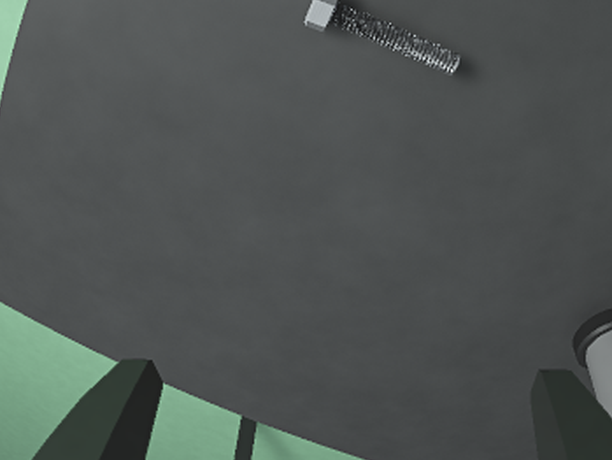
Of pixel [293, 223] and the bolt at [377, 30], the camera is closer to the bolt at [377, 30].
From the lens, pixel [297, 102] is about 14 inches away.
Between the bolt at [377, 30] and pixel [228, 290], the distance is 11 inches.
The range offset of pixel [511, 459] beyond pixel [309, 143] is 11 inches.
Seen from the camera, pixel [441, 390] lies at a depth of 21 inches.
